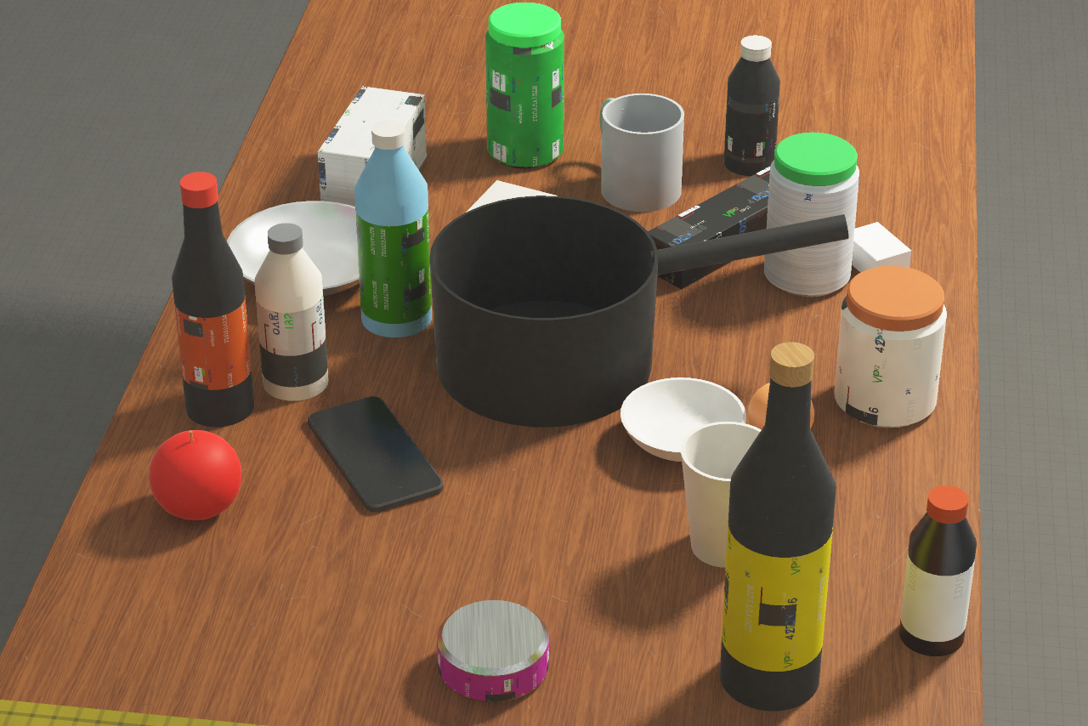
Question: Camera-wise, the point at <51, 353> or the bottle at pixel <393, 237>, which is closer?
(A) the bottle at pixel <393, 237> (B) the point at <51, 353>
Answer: A

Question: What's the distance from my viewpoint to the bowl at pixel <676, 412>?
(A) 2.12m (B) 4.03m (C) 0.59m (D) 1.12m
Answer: A

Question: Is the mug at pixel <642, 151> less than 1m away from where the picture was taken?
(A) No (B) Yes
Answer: A

